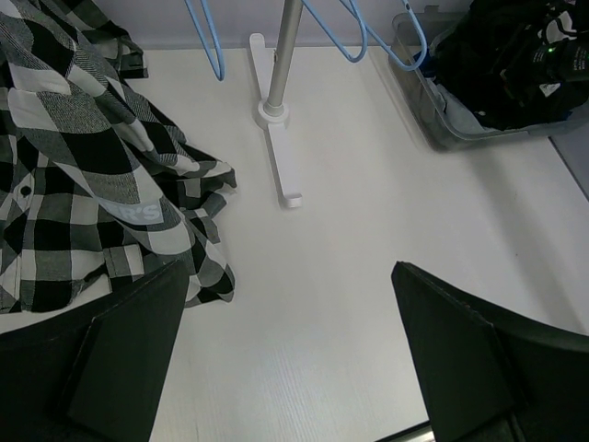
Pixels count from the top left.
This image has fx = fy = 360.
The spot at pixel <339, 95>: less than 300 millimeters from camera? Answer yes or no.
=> No
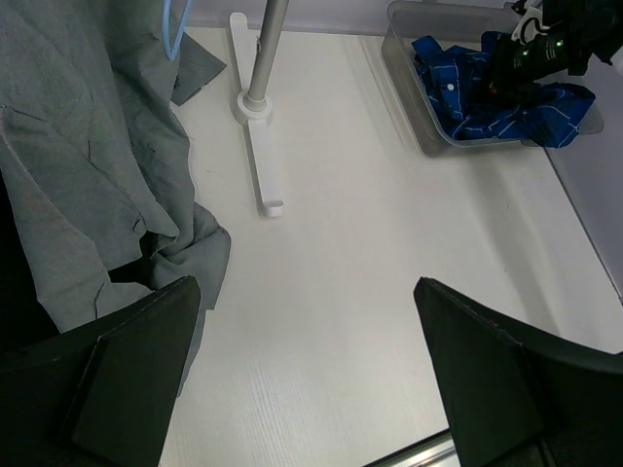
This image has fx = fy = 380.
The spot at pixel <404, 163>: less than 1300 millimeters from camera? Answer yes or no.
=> Yes
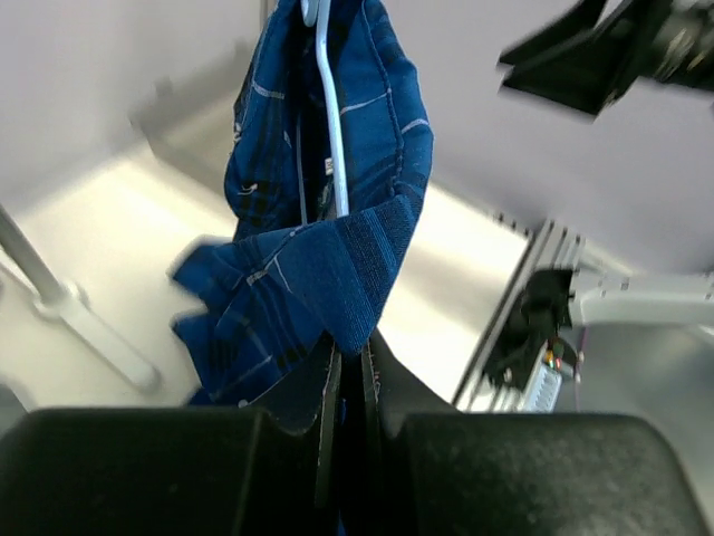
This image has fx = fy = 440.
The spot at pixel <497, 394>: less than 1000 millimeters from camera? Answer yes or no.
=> Yes
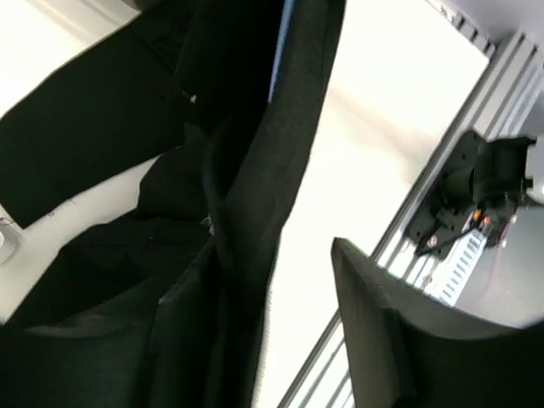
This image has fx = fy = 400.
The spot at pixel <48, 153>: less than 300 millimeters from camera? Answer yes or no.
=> No
